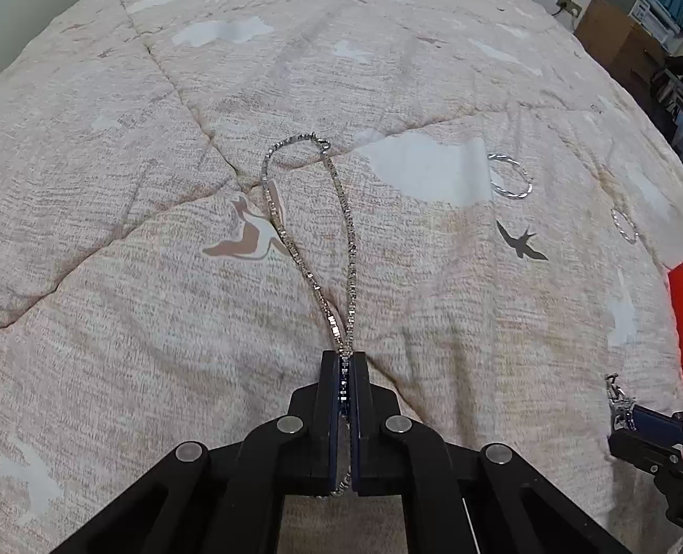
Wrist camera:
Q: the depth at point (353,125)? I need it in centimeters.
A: That's 18.2 centimeters.
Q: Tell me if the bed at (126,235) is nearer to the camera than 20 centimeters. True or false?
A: true
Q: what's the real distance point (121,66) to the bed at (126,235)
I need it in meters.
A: Roughly 0.212 meters in a straight line.
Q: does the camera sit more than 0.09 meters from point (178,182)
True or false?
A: true
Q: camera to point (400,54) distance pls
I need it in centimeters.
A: Looks like 24.6 centimeters.
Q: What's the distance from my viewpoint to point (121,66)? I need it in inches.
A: 7.6 inches, roughly.
